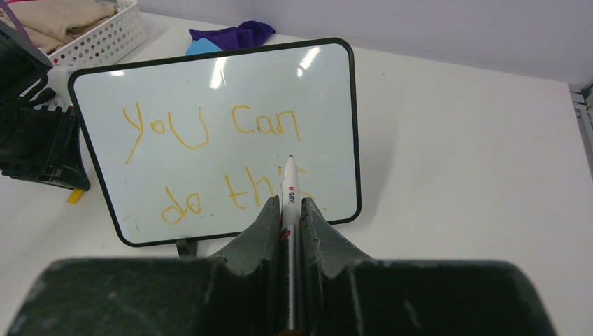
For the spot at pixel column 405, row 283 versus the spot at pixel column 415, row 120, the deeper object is the spot at pixel column 415, row 120.
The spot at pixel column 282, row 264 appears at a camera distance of 100 mm.
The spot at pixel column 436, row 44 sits 609 mm from the camera.
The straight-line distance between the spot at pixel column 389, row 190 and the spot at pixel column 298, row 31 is 453 mm.
